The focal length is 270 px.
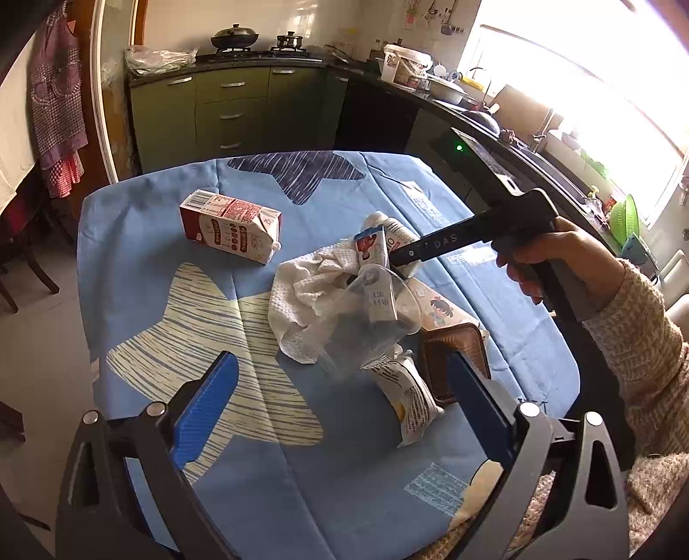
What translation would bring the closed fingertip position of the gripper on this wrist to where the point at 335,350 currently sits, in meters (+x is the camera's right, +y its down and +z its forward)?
(-0.006, 0.028, 0.109)

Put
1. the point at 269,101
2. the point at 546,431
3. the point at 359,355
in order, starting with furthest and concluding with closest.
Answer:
the point at 269,101
the point at 359,355
the point at 546,431

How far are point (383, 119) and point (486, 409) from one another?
1.398 metres

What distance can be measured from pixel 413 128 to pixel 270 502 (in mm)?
1292

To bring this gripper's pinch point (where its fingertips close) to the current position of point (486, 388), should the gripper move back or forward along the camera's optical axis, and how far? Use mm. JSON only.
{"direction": "back", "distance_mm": 51}

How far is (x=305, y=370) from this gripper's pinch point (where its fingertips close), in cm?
10.7

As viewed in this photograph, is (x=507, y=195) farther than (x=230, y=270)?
No

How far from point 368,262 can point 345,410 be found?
0.480ft

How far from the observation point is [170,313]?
8.82 inches

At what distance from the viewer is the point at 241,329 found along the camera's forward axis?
234 mm

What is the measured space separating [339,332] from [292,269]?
0.269ft

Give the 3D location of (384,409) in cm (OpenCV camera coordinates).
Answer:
(3.8, 11.3, 21.4)

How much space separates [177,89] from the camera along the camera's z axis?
990mm

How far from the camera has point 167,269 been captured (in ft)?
0.832

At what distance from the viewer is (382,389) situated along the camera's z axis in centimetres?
21.7

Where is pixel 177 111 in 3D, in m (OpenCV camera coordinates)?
(-0.982, -1.013, 1.104)

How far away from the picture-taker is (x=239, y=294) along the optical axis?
25.6 cm

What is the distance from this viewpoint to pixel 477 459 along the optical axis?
0.190 m

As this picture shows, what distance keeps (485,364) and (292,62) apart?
182.1 centimetres

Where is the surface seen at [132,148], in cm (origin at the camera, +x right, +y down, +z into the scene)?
(-127.5, -81.0, 107.4)

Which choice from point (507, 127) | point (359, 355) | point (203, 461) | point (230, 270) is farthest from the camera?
point (507, 127)

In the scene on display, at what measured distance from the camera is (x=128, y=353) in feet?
0.612

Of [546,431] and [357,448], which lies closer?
[546,431]

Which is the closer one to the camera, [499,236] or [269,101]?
[499,236]

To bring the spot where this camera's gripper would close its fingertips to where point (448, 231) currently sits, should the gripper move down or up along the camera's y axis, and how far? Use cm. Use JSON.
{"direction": "up", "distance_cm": 7.6}

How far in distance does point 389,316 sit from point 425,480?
15.5cm

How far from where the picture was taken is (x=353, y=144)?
1.436 m
